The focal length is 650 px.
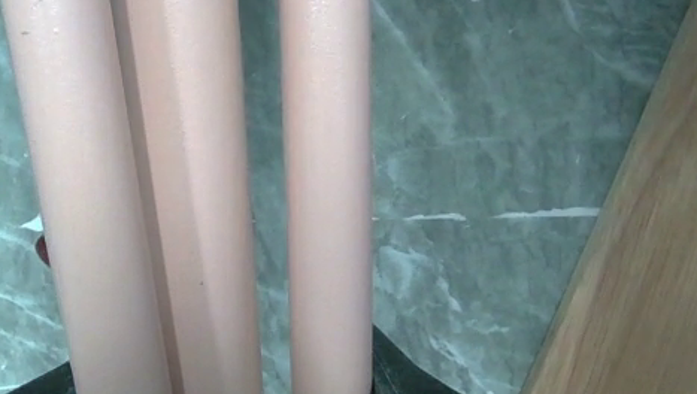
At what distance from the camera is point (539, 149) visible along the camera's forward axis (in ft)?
1.029

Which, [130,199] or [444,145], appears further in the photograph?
[444,145]

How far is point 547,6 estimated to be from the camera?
1.032 ft

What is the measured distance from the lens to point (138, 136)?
0.090m

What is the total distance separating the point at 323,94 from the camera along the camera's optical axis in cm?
9.2

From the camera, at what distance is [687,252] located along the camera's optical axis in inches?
11.91

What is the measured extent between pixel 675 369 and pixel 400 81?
179mm

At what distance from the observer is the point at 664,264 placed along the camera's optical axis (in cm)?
30.2

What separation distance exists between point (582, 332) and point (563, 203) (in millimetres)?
59

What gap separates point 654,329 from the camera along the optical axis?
0.302m

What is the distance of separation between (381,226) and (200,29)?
0.743 feet

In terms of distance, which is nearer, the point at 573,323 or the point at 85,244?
the point at 85,244

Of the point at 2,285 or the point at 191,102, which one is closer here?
the point at 191,102

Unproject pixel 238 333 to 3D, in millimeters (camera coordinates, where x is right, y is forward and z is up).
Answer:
(-17, 99, -21)

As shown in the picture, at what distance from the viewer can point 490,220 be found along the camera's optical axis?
31.2 cm

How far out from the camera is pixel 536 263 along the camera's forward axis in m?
0.313

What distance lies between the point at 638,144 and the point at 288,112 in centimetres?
25.1

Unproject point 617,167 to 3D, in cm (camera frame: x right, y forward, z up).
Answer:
(12.2, 31.5, 1.3)

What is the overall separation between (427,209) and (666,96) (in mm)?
113

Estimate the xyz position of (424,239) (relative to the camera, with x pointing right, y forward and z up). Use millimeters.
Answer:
(35, 311, -20)
